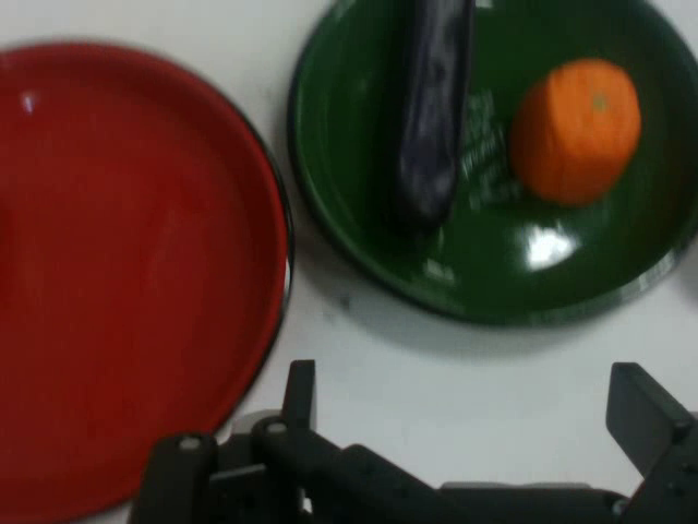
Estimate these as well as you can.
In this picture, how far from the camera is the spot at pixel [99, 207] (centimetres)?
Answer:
roughly 35.6 cm
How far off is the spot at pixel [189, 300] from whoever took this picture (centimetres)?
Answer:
roughly 34.1 cm
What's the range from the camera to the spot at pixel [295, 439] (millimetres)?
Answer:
roughly 124 mm
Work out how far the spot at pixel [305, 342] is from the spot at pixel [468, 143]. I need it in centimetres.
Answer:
roughly 14.3 cm
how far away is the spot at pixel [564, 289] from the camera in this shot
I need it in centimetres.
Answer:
roughly 33.8 cm
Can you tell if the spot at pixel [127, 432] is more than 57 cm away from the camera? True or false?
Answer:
false
